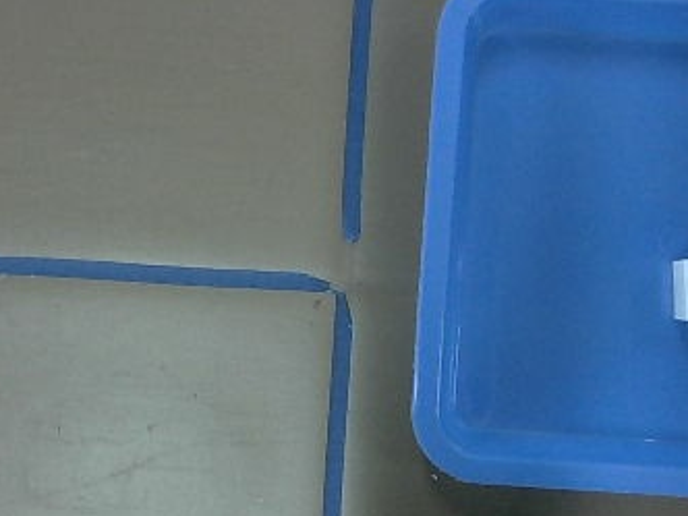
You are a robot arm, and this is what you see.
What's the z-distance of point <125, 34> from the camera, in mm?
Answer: Around 529 mm.
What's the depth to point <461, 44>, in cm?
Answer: Around 49.4 cm.
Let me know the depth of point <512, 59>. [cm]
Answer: Around 52.1 cm.
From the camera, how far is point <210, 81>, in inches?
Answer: Around 20.8 in.
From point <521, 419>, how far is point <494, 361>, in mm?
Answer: Around 35 mm.
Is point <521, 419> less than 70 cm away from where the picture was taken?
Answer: Yes.
